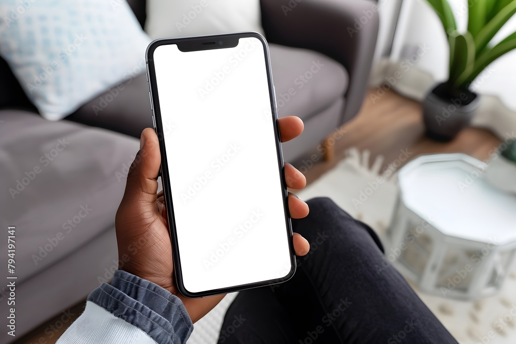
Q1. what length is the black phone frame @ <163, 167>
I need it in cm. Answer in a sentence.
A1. The span of the black phone frame @ <163, 167> along its longest direction is 14.5 centimeters.

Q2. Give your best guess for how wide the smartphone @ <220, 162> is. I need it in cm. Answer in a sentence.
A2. The real-world width of the smartphone @ <220, 162> is close to 6.9 centimeters.

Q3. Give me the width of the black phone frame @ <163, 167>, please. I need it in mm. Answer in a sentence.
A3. The estimated width of the black phone frame @ <163, 167> is 67 millimeters.

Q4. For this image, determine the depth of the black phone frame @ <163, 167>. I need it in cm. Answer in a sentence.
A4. The z-distance from the camera to the black phone frame @ <163, 167> is 31.3 centimeters.

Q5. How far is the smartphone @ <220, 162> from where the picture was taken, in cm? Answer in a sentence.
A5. The smartphone @ <220, 162> sits 32.0 centimeters from the camera.

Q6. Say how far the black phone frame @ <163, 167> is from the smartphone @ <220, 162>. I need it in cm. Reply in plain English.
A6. Straight-line distance, the black phone frame @ <163, 167> to the smartphone @ <220, 162>: 3.2 centimeters.

